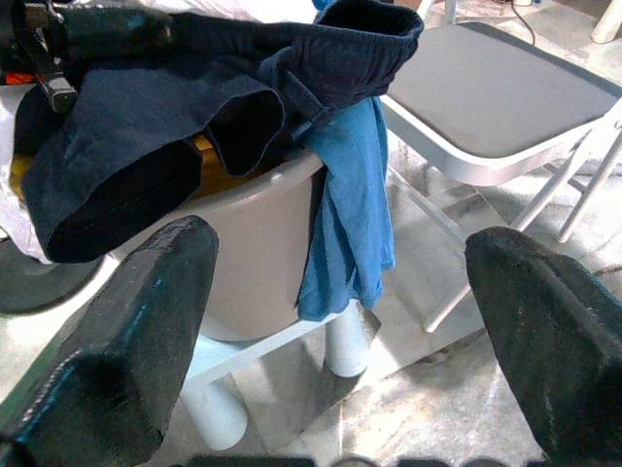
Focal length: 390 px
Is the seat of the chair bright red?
No, the seat is grey.
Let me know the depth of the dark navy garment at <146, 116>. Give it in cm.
20.5 cm
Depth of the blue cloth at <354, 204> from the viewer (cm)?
33.0 cm
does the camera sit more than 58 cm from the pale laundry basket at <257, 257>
Nope
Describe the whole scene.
A pale tub piled with clothes sits on a light-coloured stand, with some of the fabric hanging over its rim. A chair stands nearby on a stone-like tiled floor. Two dark gripper fingers reach in from the lower left and lower right.
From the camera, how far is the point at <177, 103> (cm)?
21.5 cm
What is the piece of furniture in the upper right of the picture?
It is a chair with a flat seat and pale metal legs.
